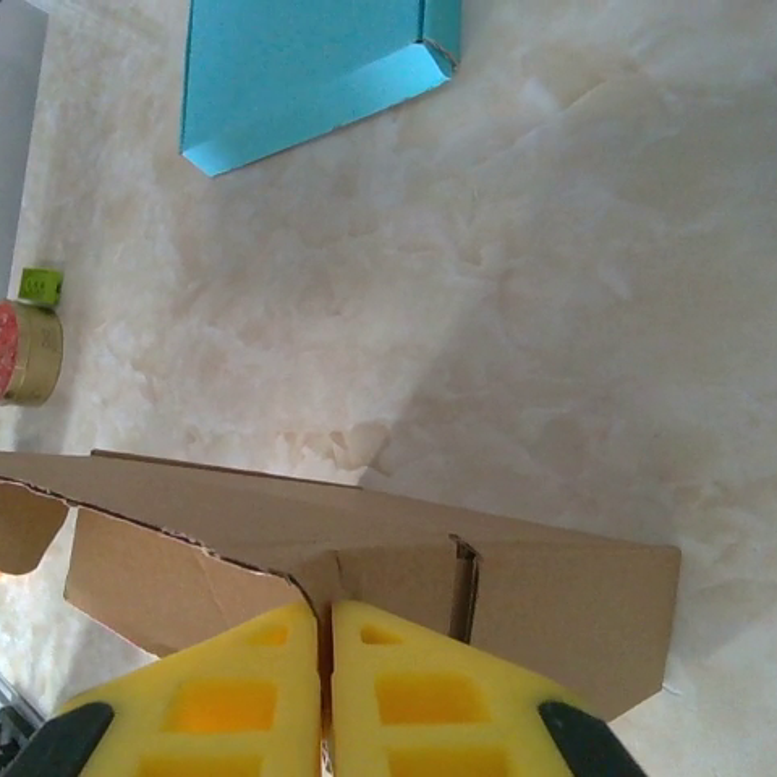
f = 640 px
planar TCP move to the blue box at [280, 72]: left 2.3 centimeters, up 8.1 centimeters
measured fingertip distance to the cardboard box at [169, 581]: 9.6 centimeters
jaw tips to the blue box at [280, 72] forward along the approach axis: 33.7 centimeters
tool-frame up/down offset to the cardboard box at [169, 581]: down 5.2 centimeters
